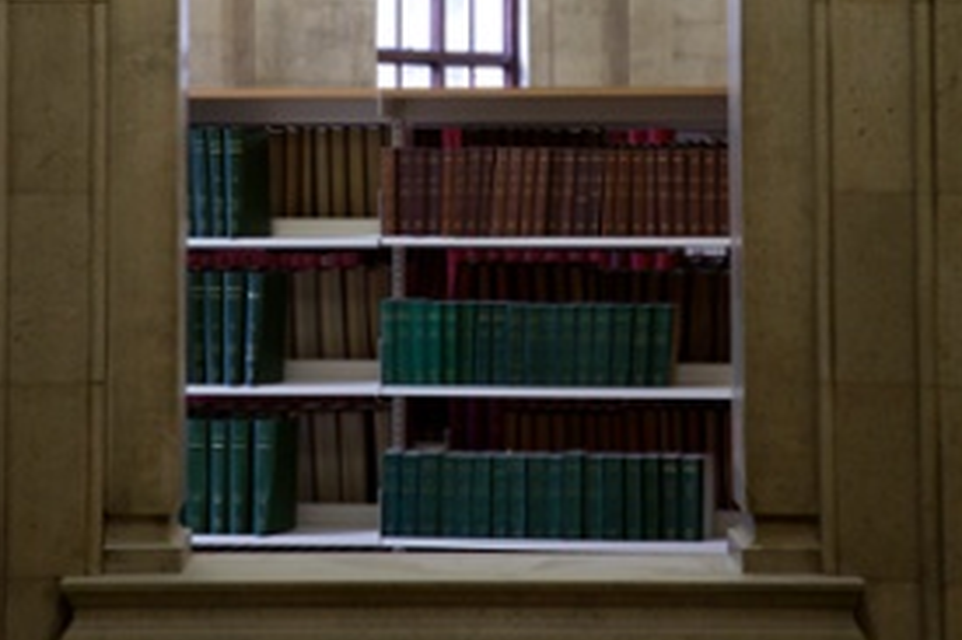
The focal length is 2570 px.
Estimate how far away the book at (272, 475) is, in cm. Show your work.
Opposite edges: (274, 416), (274, 535)
Real span ~ 33.7 cm
Span in pixels = 535 - 416 = 119 px
Depth = focal length * real span / span in pixels = 2570 * 33.7 / 119 = 727.8 cm
